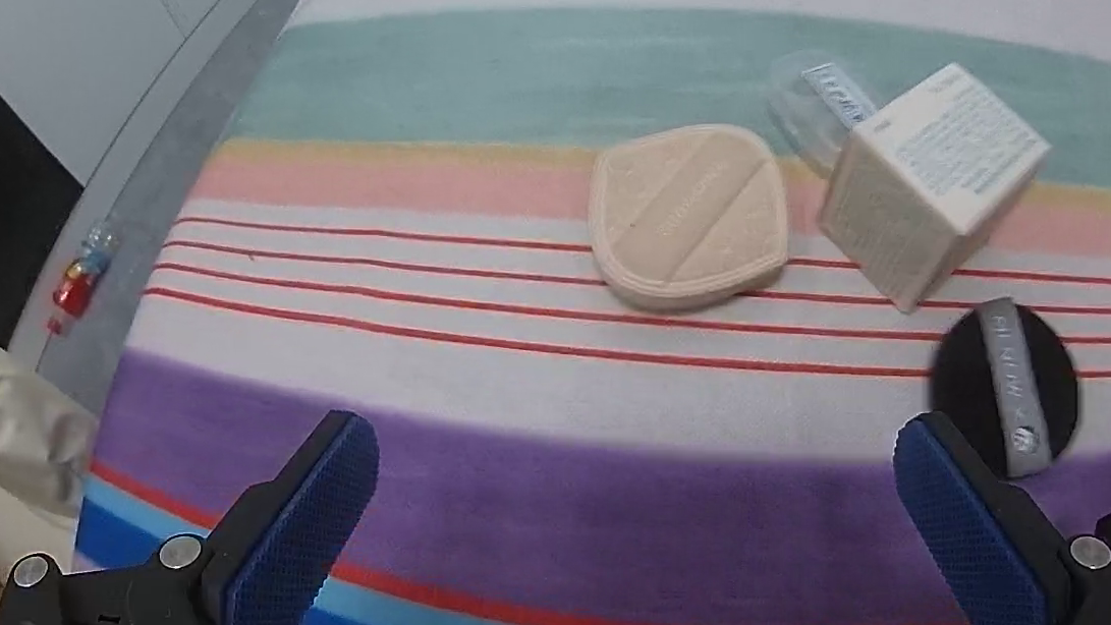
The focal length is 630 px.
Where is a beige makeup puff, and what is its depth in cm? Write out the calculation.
Position in the image: (691, 220)
Opposite edges: (589, 235), (786, 202)
Apparent size = √((786 − 589)² + (235 − 202)²) = 200 px
Real size ≈ 6.3 cm
Distance = focal length × real size ÷ apparent size = 630 × 6.3 ÷ 200 = 19.8 cm
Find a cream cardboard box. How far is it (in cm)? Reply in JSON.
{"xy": [931, 184], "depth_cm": 15.2}
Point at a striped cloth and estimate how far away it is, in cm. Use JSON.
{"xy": [539, 469], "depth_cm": 17.1}
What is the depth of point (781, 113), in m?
0.229
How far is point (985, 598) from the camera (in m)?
0.069
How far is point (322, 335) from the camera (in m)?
0.198
